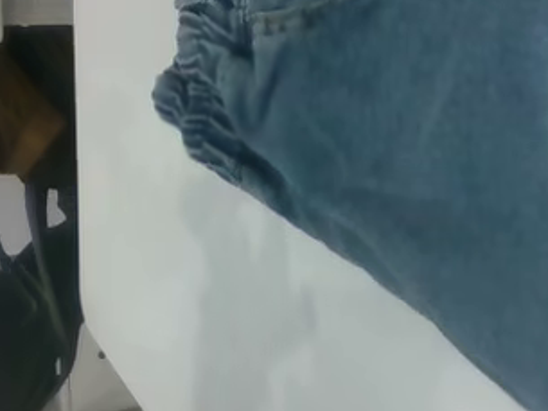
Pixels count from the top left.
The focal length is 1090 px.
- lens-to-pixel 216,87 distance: 45.7 cm
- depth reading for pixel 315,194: 40.9 cm
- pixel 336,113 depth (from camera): 39.7 cm
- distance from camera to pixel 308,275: 48.4 cm
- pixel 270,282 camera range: 52.6 cm
